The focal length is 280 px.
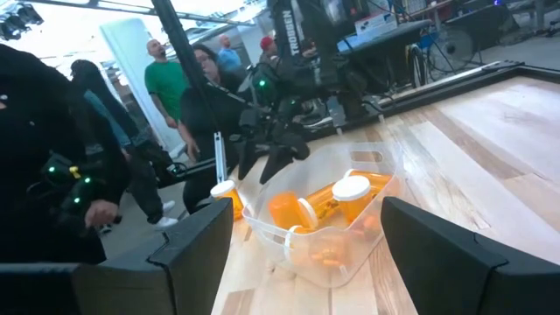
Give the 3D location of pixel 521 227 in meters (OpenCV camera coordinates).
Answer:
(0.240, 0.068, 0.282)

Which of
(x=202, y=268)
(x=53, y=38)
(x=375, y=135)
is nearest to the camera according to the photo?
(x=202, y=268)

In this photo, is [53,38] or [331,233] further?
[53,38]

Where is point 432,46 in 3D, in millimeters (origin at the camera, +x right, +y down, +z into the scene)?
(1843, -1389, 3452)

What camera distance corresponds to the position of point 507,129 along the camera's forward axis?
454 mm

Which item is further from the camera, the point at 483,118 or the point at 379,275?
the point at 483,118

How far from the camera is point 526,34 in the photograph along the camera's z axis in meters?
3.473

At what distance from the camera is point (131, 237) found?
104.91 inches

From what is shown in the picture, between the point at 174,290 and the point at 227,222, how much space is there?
3.5 cm

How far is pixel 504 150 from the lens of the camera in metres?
0.409

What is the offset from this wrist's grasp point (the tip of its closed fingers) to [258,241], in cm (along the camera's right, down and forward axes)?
(-4.6, 10.6, 32.4)

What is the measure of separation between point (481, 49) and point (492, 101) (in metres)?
3.846

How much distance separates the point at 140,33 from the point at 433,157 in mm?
3996

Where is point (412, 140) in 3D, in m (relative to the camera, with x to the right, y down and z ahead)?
(0.251, -0.038, 0.545)

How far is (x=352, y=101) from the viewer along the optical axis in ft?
2.310

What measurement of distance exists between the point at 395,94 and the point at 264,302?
646 mm

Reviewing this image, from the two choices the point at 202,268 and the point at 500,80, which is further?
the point at 500,80

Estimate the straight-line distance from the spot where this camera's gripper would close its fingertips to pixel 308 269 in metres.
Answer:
0.223

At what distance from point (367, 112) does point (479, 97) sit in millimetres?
238

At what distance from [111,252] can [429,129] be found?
2833mm

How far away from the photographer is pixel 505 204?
31.8 centimetres

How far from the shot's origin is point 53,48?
136.33 inches

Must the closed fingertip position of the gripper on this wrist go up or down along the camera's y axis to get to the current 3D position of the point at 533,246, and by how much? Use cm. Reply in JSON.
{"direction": "down", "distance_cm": 6.1}

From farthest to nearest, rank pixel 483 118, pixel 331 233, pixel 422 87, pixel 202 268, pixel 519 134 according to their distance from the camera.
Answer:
pixel 422 87
pixel 483 118
pixel 519 134
pixel 331 233
pixel 202 268

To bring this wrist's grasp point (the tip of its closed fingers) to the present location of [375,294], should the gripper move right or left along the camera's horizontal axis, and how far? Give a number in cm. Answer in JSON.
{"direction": "right", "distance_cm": 8.1}

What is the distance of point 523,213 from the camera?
0.296m

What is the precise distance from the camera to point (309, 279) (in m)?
0.319
